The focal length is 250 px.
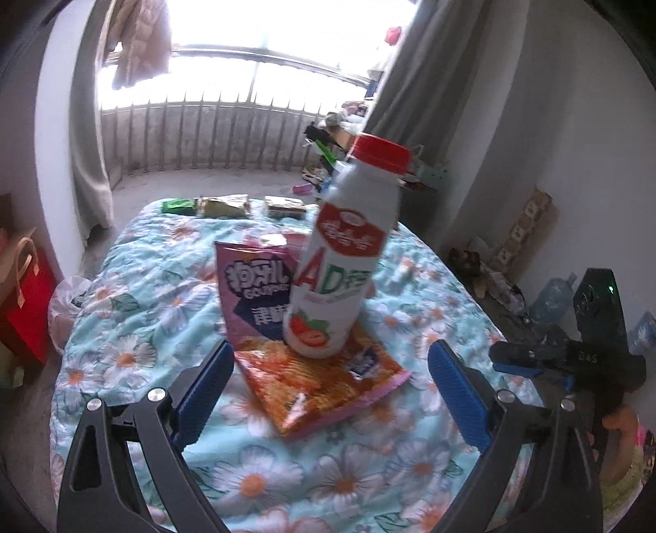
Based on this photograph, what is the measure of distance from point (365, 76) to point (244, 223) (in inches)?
94.59

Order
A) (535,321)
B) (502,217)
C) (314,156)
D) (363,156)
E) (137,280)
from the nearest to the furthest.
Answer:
1. (363,156)
2. (137,280)
3. (535,321)
4. (502,217)
5. (314,156)

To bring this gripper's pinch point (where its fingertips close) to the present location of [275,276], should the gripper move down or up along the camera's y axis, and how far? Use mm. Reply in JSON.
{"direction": "up", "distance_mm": 35}

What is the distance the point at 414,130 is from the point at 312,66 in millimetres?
1159

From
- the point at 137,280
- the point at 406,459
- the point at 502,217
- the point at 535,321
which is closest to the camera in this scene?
the point at 406,459

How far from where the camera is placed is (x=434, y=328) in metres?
0.315

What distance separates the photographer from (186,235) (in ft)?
1.075

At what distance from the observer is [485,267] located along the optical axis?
1473mm

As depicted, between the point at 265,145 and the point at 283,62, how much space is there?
31.44 inches

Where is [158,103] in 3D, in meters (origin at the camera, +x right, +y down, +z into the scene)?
(-1.353, -1.373, 1.295)

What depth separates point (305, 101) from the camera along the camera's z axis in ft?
6.116

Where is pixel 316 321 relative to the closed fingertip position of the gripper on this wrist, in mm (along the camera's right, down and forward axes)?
(-10, 2, 75)

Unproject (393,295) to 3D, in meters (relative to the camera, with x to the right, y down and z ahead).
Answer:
(0.093, 0.028, 0.354)

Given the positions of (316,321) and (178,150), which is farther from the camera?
(178,150)

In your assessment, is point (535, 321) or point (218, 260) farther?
point (535, 321)

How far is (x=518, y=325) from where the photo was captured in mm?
1263

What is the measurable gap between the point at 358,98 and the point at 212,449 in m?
2.674

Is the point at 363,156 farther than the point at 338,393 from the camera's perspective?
No

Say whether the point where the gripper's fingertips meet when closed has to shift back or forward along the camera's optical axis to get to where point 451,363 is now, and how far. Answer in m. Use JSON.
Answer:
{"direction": "back", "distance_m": 0.041}

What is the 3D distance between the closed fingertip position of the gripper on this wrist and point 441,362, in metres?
0.059

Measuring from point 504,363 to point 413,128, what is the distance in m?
1.587

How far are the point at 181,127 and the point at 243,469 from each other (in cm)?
226.4

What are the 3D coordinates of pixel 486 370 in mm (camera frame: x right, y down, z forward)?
(213, 127, 276)

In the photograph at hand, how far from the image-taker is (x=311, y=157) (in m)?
2.272

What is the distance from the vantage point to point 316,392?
0.194 metres

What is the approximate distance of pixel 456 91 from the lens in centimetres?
115.1

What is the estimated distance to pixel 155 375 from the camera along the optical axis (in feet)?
0.551
